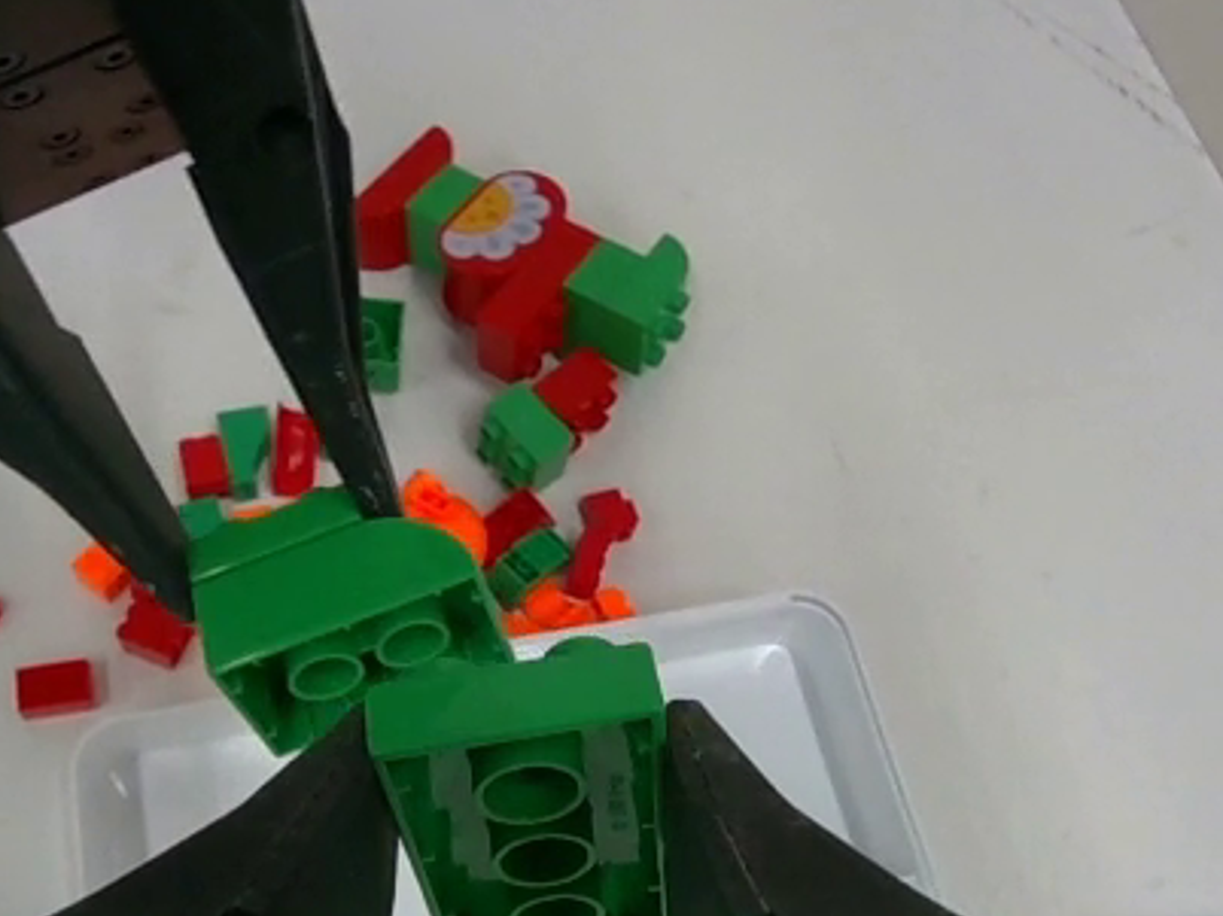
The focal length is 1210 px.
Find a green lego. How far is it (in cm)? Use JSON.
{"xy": [524, 442], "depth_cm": 45.4}
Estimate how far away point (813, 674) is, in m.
0.452
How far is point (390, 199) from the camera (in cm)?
48.7
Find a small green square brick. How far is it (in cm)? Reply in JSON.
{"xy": [524, 765], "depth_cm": 13.5}
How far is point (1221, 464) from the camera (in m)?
0.542
